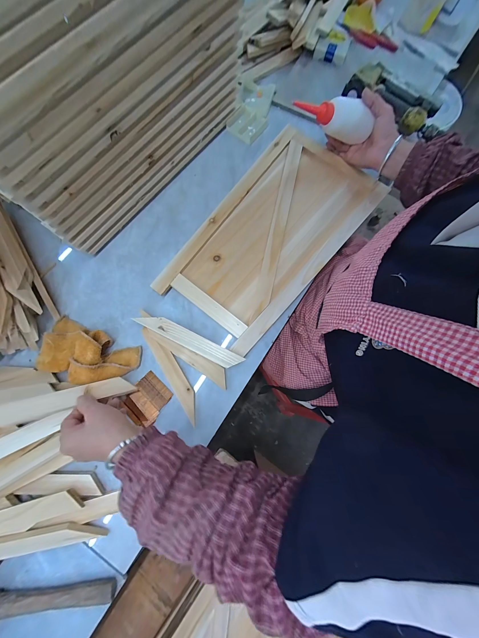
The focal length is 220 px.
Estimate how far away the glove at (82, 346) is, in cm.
36.2
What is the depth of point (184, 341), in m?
0.365
